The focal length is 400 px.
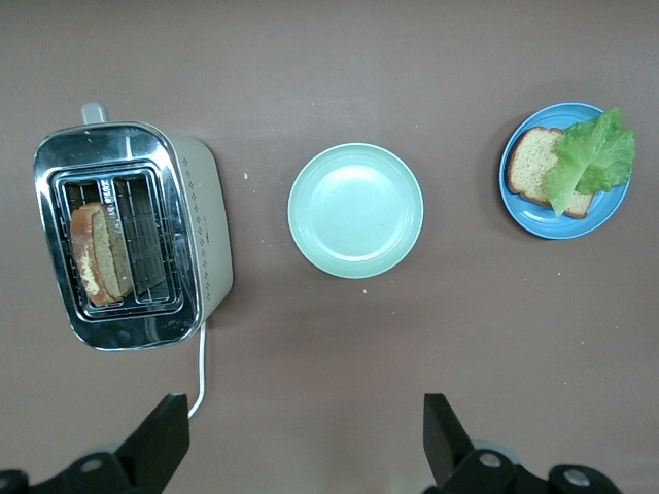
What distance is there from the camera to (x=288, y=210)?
58.4 centimetres

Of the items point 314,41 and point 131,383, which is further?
point 131,383

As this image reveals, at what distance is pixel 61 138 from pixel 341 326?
445mm

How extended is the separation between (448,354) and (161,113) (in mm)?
582

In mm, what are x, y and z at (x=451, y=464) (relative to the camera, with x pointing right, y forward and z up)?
(34, 115, -62)

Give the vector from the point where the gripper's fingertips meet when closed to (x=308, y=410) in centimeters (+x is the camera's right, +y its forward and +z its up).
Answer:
(-3.1, 50.5, -20.5)

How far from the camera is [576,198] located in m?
0.594

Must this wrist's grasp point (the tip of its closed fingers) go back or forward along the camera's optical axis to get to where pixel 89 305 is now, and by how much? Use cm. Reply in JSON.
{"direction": "forward", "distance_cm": 27.1}

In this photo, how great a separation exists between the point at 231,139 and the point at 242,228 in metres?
0.134

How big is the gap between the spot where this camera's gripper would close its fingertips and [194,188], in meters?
0.357

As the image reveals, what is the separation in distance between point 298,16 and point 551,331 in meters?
0.626

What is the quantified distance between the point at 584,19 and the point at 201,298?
25.69 inches

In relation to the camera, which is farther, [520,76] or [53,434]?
[53,434]

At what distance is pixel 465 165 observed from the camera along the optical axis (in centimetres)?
60.3

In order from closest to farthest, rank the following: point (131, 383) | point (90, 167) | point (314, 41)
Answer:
point (90, 167), point (314, 41), point (131, 383)

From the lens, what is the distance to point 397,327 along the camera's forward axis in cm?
64.6

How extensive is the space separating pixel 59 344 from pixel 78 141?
395mm

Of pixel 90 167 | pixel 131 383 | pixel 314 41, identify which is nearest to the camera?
pixel 90 167

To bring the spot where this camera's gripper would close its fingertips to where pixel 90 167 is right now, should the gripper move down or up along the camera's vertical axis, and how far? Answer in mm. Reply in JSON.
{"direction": "up", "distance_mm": 150}

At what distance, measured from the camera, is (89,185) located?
1.451 ft

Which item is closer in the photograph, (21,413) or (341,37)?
(341,37)

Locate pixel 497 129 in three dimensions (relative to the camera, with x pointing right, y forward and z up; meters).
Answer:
(0.247, 0.595, 0.184)

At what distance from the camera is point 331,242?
61.1cm

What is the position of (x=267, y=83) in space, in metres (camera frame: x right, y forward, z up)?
(-0.095, 0.575, 0.243)

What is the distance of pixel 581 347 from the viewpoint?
2.163 ft

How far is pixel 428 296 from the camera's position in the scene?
63.8 cm

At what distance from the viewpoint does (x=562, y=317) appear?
649 millimetres
